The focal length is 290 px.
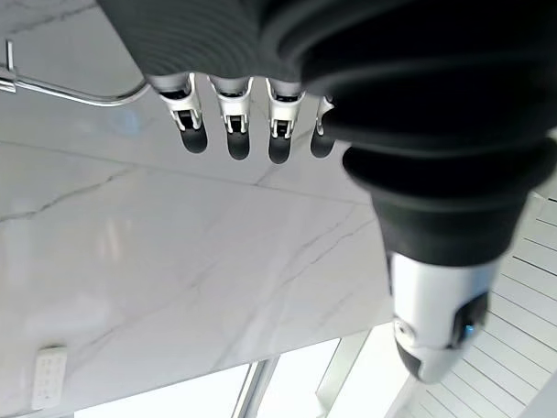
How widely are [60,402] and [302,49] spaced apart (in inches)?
47.05

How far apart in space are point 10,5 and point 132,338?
860 millimetres

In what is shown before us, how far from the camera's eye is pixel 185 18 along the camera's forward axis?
2.61 inches

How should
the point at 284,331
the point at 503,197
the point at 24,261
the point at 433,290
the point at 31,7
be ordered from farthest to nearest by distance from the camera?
the point at 284,331, the point at 24,261, the point at 31,7, the point at 433,290, the point at 503,197

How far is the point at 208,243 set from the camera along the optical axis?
0.908 meters

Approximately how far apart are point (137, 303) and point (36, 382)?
318 mm

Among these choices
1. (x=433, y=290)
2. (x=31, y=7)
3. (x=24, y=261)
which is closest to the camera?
(x=433, y=290)

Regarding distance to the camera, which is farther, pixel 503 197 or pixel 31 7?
pixel 31 7

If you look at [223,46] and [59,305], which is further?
[59,305]

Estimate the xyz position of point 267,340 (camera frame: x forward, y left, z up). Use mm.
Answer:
(1276, 53, -602)

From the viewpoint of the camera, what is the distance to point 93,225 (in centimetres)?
71.2

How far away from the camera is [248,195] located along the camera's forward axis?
36.29 inches

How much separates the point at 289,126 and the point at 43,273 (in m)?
0.810

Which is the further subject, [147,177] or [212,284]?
[212,284]

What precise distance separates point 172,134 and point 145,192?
166 mm

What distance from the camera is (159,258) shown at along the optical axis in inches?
33.06

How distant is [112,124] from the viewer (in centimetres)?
65.5

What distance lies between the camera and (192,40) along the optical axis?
0.241ft

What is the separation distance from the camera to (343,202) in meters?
1.194

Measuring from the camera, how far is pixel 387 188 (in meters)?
0.062

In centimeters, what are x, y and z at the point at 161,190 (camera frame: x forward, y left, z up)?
(76.7, 31.2, 5.1)

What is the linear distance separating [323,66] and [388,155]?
0.075ft

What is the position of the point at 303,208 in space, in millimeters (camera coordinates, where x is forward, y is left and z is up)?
(1081, -96, 4)
